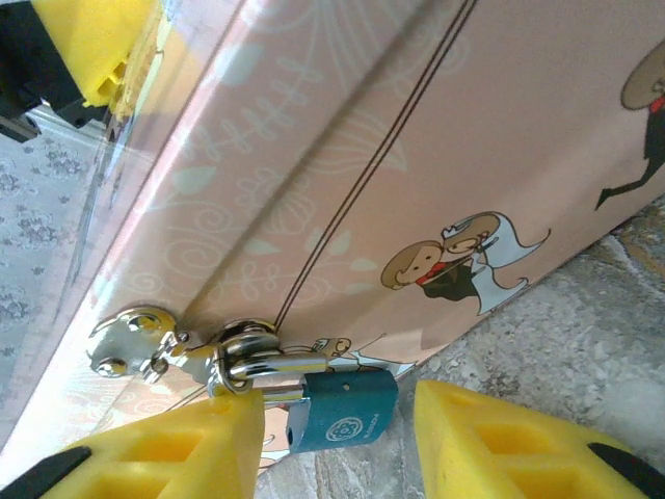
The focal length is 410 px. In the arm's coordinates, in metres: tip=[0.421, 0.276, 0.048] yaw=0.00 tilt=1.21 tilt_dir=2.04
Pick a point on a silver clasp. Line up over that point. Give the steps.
Silver clasp: pixel (156, 348)
Going straight down, the gripper lands at: (338, 403)
Offset right in the image ≈ -0.001 m
Offset up in the image ≈ 0.005 m
Image right, in the arm's axes = (cos(yaw), sin(yaw)) = (cos(0.00), sin(0.00)) = (1.000, 0.000)
Image up, in the arm's axes = (-sin(yaw), cos(yaw)) = (0.000, 1.000)
Move = offset right × image right + offset up × image up = -0.001 × (1.000, 0.000) + 0.005 × (0.000, 1.000) = (-0.001, 0.005) m
New position = tip + move = (0.421, 0.276) + (-0.001, 0.005) = (0.420, 0.281) m
Distance to move = √((-0.001)² + 0.005²) = 0.005 m
Already lined up (within 0.02 m)? 0.005 < 0.02, so yes
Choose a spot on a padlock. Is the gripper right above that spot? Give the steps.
Padlock: pixel (343, 409)
Going straight down, the gripper lands at: (338, 403)
Offset right in the image ≈ -0.003 m
Offset up in the image ≈ 0.000 m
Image right, in the arm's axes = (cos(yaw), sin(yaw)) = (cos(0.00), sin(0.00)) = (1.000, 0.000)
Image up, in the arm's axes = (-sin(yaw), cos(yaw)) = (0.000, 1.000)
Move = offset right × image right + offset up × image up = -0.003 × (1.000, 0.000) + 0.000 × (0.000, 1.000) = (-0.003, 0.000) m
New position = tip + move = (0.421, 0.276) + (-0.003, 0.000) = (0.418, 0.276) m
Distance to move = √((-0.003)² + 0.000²) = 0.003 m
Lined up (within 0.02 m)? 0.003 < 0.02, so yes
